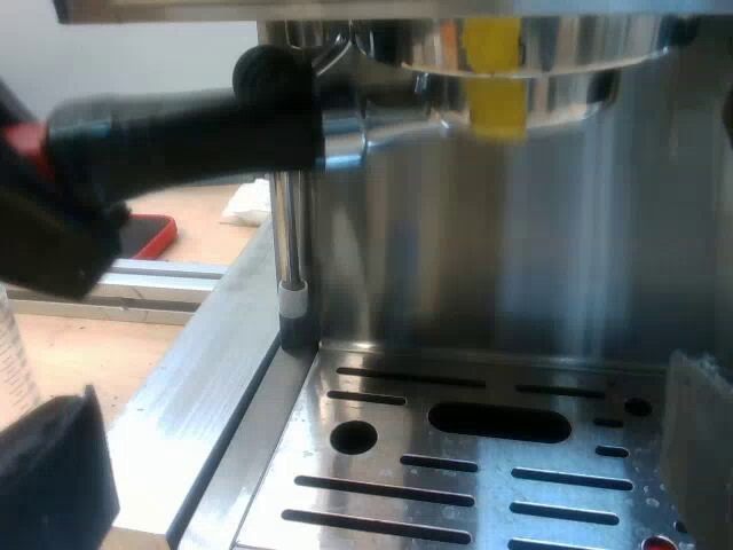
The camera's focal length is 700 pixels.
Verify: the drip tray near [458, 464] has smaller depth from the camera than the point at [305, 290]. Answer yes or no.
Yes.
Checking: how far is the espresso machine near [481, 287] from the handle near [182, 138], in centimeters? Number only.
15.2
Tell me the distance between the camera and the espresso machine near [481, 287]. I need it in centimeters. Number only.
30.3
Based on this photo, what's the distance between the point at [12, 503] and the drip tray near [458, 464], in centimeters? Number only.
20.7
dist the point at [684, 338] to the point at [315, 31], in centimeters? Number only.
19.4
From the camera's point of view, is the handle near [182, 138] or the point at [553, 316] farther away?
point at [553, 316]
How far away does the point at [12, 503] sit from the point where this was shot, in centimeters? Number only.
7.4
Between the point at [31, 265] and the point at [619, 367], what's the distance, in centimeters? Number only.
23.4
